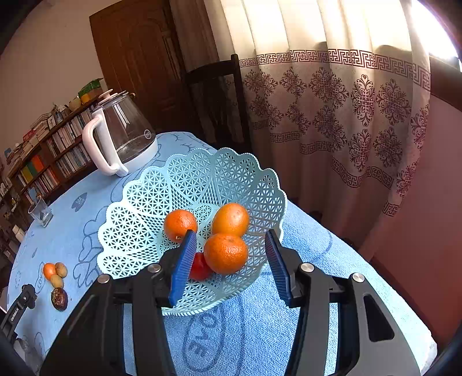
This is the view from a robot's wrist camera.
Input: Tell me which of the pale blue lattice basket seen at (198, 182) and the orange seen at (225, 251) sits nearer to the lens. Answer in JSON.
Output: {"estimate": "orange"}
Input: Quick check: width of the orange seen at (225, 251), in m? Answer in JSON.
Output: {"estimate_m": 0.039}
